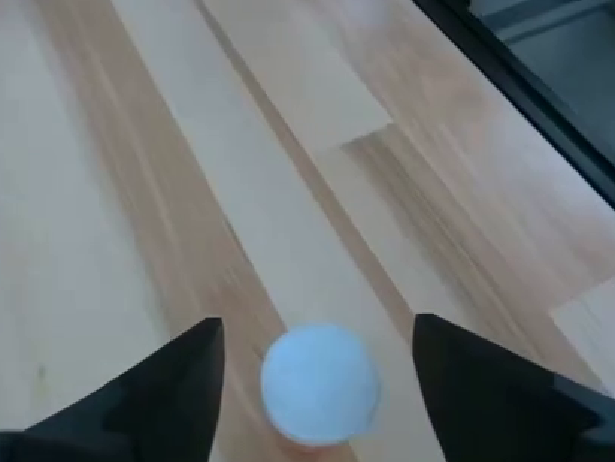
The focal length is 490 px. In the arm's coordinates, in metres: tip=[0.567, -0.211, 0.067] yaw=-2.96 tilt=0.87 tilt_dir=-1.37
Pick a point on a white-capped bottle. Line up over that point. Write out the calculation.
White-capped bottle: pixel (321, 386)
Spot straight below the gripper: (316, 339)
Error right in the image ≈ 0.001 m
Error up in the image ≈ -0.010 m
Image right, in the arm's axes = (cos(yaw), sin(yaw)) = (cos(-2.96), sin(-2.96)) = (-0.984, -0.181)
Image up, in the arm's axes = (-sin(yaw), cos(yaw)) = (0.181, -0.984)
Move = error right × image right + error up × image up = 0.001 × (-0.984, -0.181) + (-0.010) × (0.181, -0.984) = (-0.003, 0.010) m
Target = tip + move = (0.567, -0.211) + (-0.003, 0.010) = (0.564, -0.201) m
Length of the move = √((-0.003)² + 0.010²) = 0.010 m
Lined up before moving (within 0.02 m)? 0.010 < 0.02, so yes
